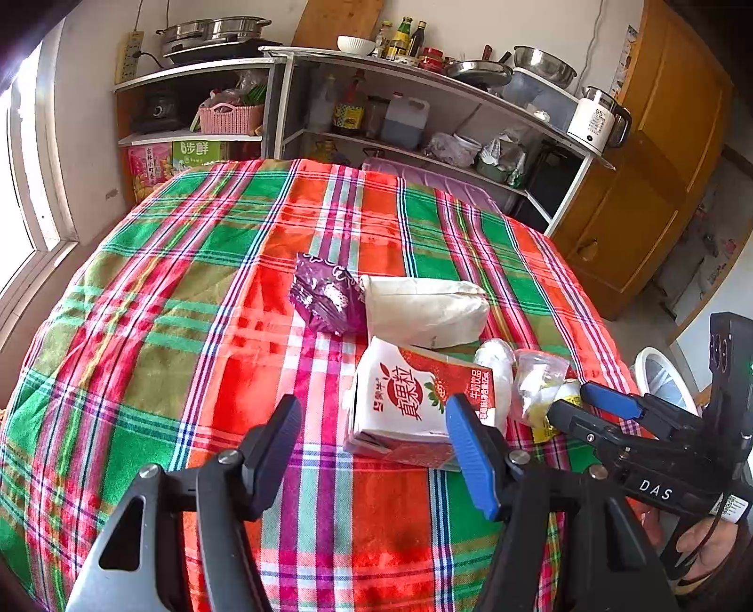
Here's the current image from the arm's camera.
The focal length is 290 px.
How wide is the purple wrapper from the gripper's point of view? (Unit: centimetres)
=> 4.3 cm.
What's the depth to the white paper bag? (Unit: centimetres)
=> 17.2 cm.
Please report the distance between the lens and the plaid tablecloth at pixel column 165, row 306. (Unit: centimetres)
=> 16.1 cm.
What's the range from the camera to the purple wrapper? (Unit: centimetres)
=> 14.9 cm.
